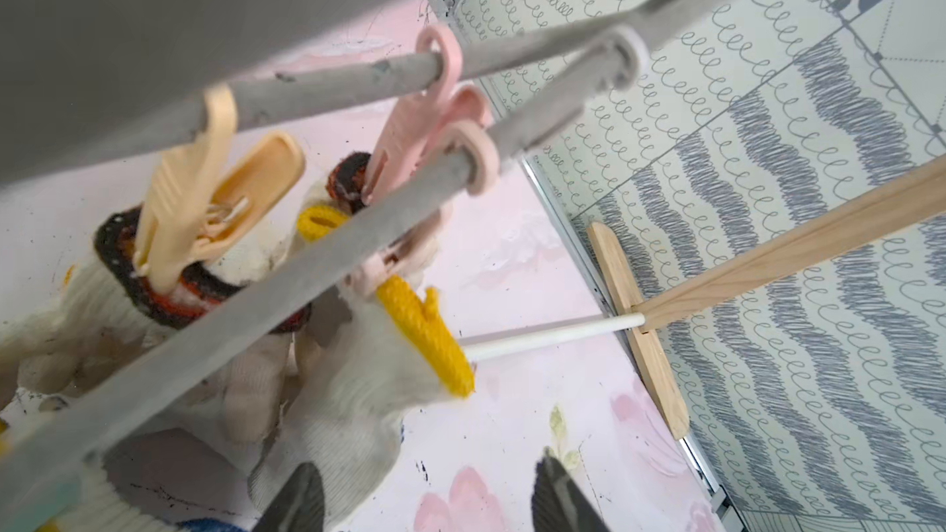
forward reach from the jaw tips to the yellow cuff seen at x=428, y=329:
5 centimetres.
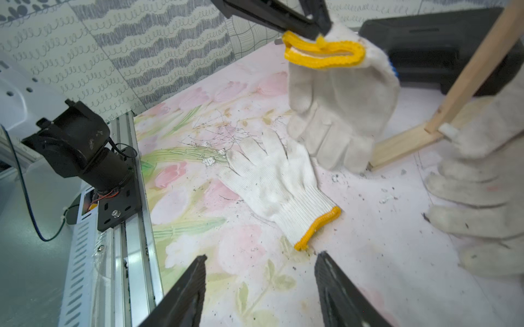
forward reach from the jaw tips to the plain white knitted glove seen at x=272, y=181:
18 centimetres.
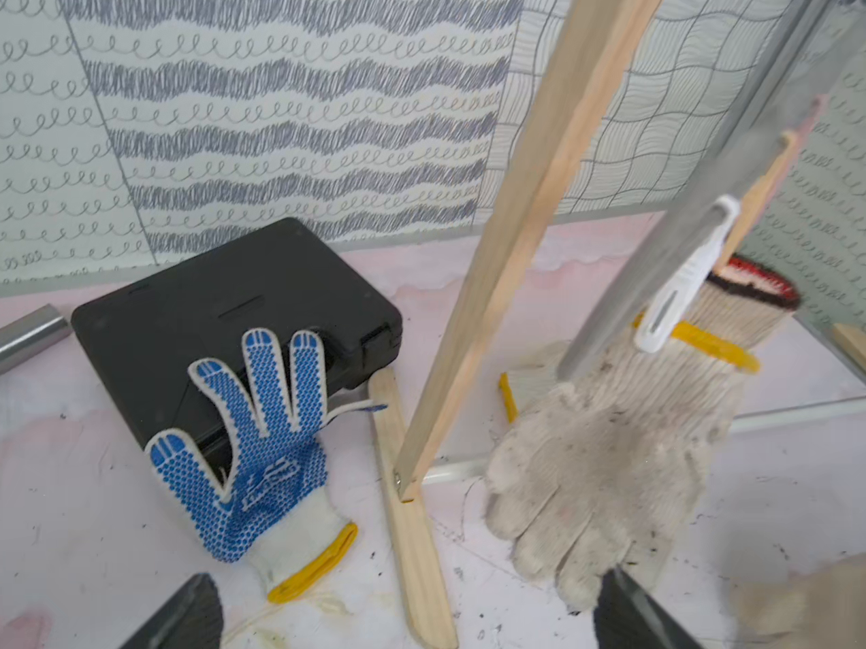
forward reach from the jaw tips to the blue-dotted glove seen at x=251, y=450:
20 centimetres.
